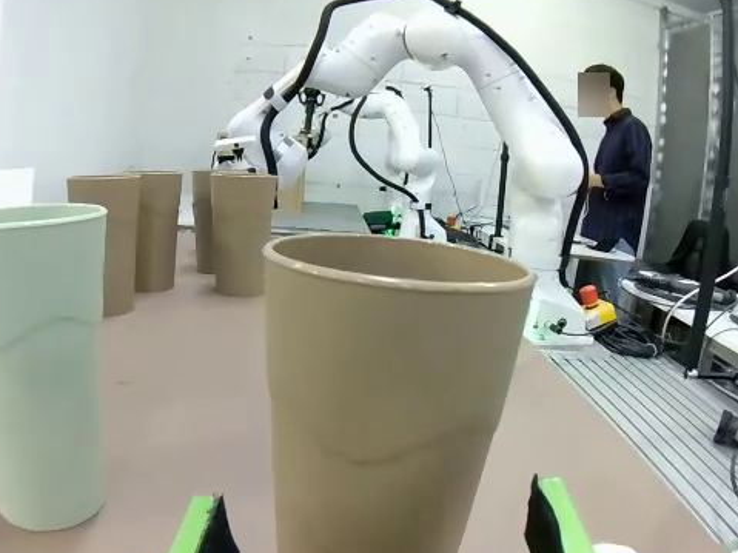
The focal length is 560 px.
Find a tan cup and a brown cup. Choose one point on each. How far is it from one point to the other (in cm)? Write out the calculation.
Tan cup: pixel (244, 199), depth ≈ 69.1 cm
Brown cup: pixel (161, 185), depth ≈ 68.2 cm
Difference across the image ≈ 11.0 cm
Depth difference = 69.1 - 68.2 = 0.9 cm
Total distance = sqrt(difference across the image^2 + depth difference^2) = sqrt(11.0^2 + 0.9^2) = 11.0 cm
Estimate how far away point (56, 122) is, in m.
2.245
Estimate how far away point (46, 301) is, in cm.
22.4
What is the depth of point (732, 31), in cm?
52.6
